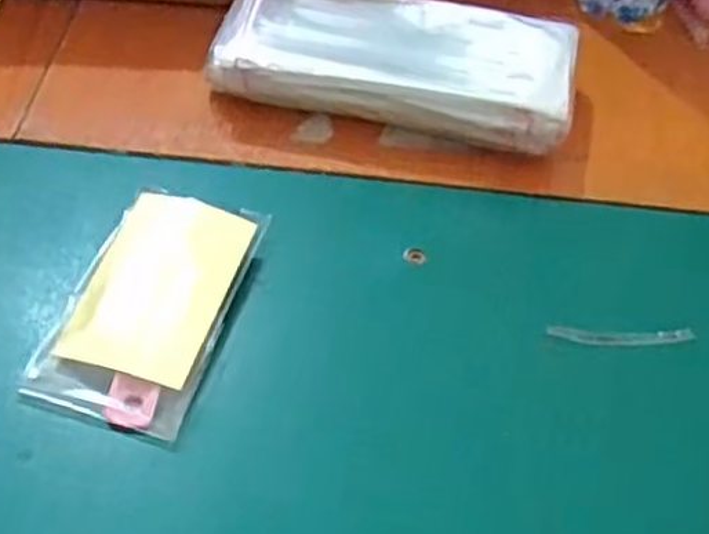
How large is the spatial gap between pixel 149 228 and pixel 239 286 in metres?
0.053

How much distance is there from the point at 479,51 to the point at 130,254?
0.689ft

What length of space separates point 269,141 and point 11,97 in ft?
0.481

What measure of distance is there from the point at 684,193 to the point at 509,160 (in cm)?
9.3

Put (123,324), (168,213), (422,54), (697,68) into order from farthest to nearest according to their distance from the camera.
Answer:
(697,68), (422,54), (168,213), (123,324)

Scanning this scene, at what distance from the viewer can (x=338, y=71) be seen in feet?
1.495

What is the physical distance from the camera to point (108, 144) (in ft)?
1.514

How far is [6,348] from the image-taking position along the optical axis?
0.386 m

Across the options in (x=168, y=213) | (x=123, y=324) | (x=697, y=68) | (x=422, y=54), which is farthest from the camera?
(x=697, y=68)

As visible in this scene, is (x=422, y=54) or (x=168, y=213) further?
(x=422, y=54)

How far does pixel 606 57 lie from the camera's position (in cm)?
52.8

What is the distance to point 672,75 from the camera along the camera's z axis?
0.533 m

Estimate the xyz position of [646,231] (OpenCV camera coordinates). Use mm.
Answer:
(147, -18, 447)

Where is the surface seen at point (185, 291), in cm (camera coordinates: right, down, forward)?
(-7.5, 1.1, 39.2)

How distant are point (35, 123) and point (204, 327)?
172 mm

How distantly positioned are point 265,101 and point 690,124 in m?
0.244

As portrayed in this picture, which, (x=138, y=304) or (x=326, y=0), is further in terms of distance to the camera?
(x=326, y=0)

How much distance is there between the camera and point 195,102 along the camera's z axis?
478mm

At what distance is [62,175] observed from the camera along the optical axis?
1.467 ft

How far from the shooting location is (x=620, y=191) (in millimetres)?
465

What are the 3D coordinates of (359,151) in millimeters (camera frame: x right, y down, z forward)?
(3, -62, 470)

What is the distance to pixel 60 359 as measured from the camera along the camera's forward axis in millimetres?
366

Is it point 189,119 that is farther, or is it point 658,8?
point 658,8
